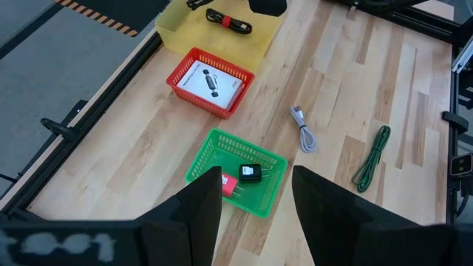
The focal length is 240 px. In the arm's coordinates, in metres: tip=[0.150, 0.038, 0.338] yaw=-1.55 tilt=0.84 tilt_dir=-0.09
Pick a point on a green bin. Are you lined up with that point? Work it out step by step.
Green bin: pixel (227, 151)
Where the gripper would land, going straight down: (220, 239)
Offset right in the picture ≈ 0.008 m
Offset up in the picture ≈ 0.163 m
Picture right, in the arm's axes = (cos(yaw), sin(yaw)) = (cos(-1.55), sin(-1.55)) = (0.021, -1.000)
Picture up, in the arm's axes = (-sin(yaw), cos(yaw)) = (1.000, 0.021)
Move = offset right · picture right + offset up · picture up = 0.008 · (0.021, -1.000) + 0.163 · (1.000, 0.021) = (0.163, -0.005) m
New position = tip + move = (0.150, 0.038) + (0.163, -0.005) = (0.313, 0.033) m
Distance to move = √(0.163² + (-0.005)²) = 0.163 m
Lined up (within 0.02 m)? 0.163 ≥ 0.02, so no
